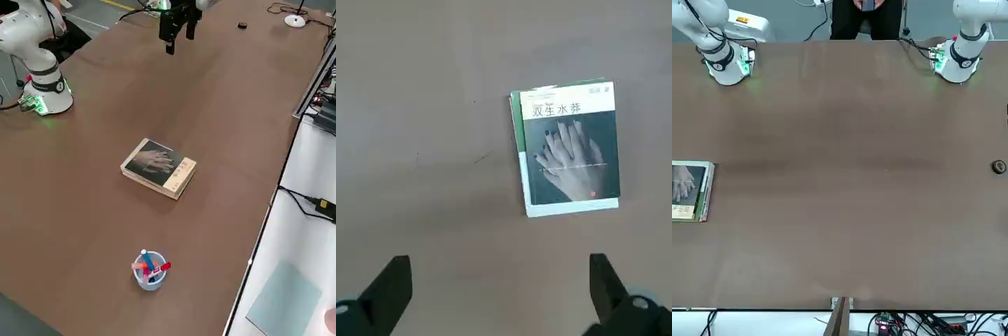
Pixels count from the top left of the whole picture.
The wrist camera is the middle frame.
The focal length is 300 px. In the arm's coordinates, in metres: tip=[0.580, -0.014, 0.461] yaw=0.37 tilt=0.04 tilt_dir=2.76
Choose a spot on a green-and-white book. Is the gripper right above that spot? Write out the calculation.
Green-and-white book: pixel (519, 135)
Where the gripper would land: (522, 158)
Error right in the picture: about -0.004 m
Error up in the picture: about 0.045 m
Picture right, in the arm's axes = (cos(yaw), sin(yaw)) = (cos(0.37), sin(0.37)) = (0.932, 0.362)
Picture up, in the arm's axes = (-sin(yaw), cos(yaw)) = (-0.362, 0.932)
Move = error right * picture right + error up * picture up = -0.004 * (0.932, 0.362) + 0.045 * (-0.362, 0.932) = (-0.020, 0.040) m
Target = tip + move = (0.580, -0.014) + (-0.020, 0.040) = (0.560, 0.026) m
Length of the move = sqrt((-0.020)^2 + 0.040^2) = 0.045 m
Lined up (within 0.02 m)? 0.045 >= 0.02, so no
